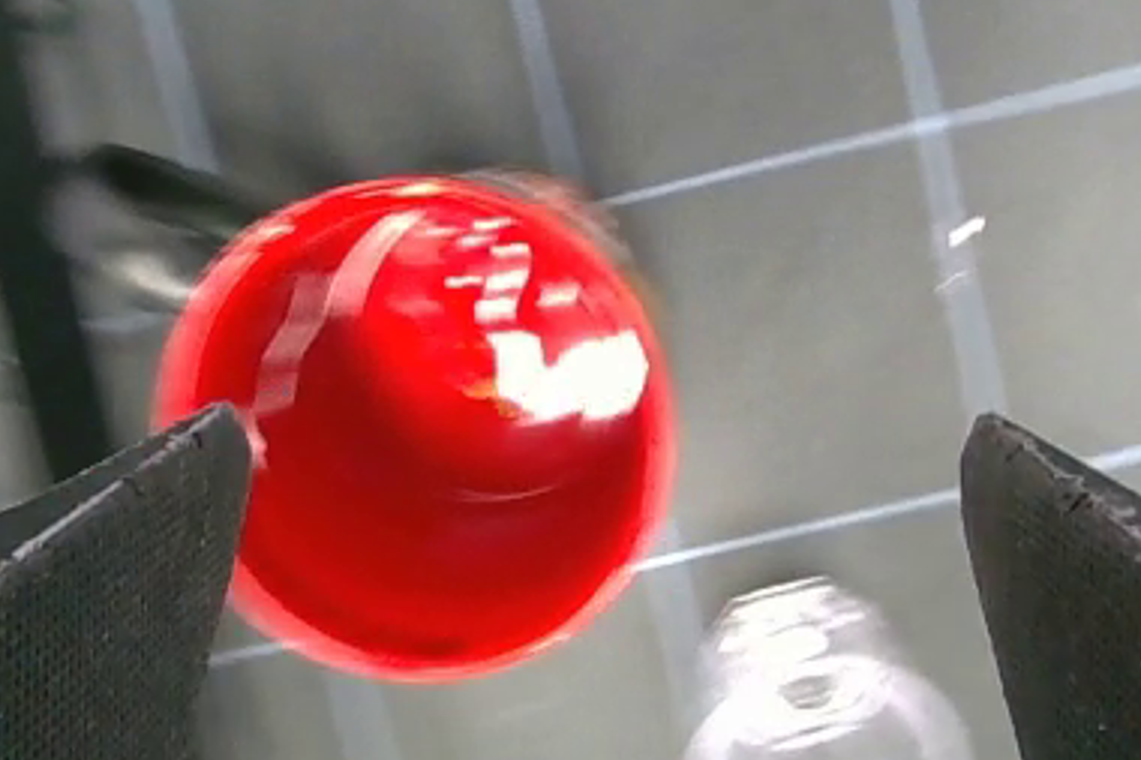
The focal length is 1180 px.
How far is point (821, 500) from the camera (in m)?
0.353
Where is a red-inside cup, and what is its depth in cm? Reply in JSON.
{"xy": [433, 358], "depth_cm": 30.6}
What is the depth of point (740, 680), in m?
0.359
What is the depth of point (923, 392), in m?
0.347
